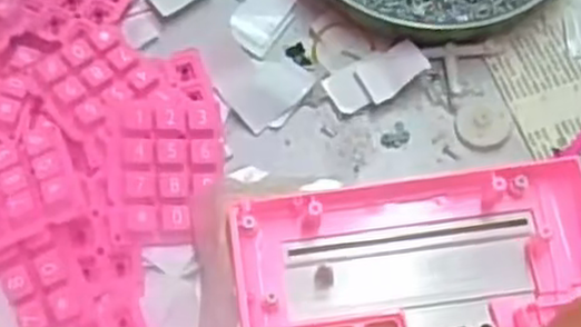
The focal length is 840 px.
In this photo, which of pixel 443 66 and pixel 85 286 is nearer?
pixel 85 286

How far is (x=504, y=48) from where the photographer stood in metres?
0.379

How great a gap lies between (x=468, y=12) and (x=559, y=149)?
0.240 feet

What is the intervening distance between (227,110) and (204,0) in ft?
0.191

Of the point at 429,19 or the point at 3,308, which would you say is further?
the point at 429,19

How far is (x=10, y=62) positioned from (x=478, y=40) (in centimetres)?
20.4

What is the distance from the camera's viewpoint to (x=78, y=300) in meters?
0.327

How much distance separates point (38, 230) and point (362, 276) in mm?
124

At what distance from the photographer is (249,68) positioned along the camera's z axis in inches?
14.58

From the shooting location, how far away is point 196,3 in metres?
0.387

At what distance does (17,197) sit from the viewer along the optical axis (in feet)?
1.038

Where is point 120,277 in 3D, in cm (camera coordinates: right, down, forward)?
(-6.7, 4.5, 33.1)

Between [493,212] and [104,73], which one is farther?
[104,73]

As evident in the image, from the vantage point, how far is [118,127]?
332mm

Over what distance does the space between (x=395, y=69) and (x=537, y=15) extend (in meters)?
0.074

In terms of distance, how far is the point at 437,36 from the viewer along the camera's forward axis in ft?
1.229

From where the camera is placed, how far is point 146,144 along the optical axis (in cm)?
33.4

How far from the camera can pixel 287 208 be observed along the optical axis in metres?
0.318

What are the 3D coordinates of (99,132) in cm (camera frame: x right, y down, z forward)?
(-7.7, -1.2, 33.5)

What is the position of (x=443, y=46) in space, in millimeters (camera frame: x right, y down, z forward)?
(68, -52, 375)

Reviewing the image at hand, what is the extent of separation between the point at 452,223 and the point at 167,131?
0.118 metres
